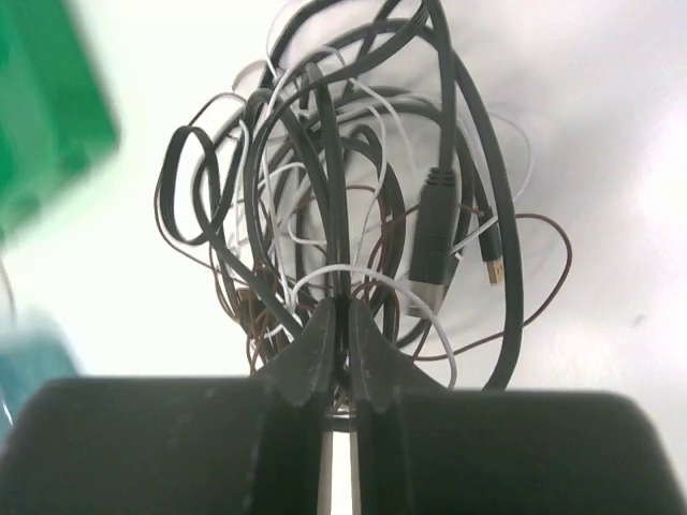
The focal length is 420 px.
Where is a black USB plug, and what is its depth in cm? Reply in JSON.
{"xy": [435, 225], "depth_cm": 18.3}
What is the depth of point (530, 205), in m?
0.215
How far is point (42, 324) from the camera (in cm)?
57.6
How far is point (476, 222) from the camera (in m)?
0.209
